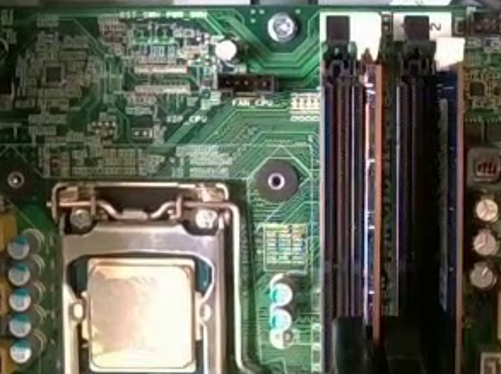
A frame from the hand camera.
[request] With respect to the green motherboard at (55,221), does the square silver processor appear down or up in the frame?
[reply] Down.
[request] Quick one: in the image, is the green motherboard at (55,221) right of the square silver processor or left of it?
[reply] Left.
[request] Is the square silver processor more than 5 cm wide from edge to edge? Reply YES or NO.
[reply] NO.
